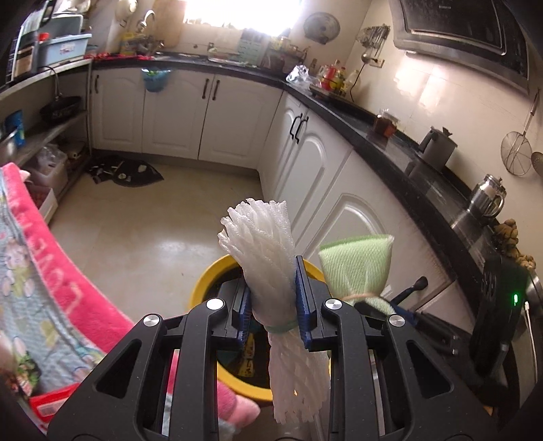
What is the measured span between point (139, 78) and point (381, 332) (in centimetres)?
140.3

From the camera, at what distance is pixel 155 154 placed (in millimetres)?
1224

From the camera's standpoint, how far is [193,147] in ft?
4.106

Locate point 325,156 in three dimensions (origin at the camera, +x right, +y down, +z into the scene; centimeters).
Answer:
(16.8, -18.5, 61.6)

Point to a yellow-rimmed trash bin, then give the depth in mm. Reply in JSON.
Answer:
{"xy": [203, 281], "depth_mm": 301}

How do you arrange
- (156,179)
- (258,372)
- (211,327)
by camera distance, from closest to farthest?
(211,327) → (258,372) → (156,179)

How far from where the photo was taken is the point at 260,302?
100 millimetres

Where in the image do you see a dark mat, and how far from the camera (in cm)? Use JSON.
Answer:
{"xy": [132, 173], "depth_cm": 113.0}

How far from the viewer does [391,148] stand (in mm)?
452

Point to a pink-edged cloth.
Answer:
(50, 264)

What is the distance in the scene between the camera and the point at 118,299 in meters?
0.614

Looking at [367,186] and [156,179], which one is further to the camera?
[156,179]

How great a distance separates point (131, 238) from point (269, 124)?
40.19 inches

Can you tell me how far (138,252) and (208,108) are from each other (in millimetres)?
884

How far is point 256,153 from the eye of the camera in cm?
135.3

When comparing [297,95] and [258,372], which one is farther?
[297,95]

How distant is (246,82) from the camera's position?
1013mm

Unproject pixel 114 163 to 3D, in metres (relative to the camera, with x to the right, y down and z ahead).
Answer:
(-1.085, -0.364, 1.110)

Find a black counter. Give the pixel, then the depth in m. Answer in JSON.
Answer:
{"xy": [389, 135], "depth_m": 0.593}

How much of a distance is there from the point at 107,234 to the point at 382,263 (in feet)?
3.603

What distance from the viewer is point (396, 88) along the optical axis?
3.000 feet
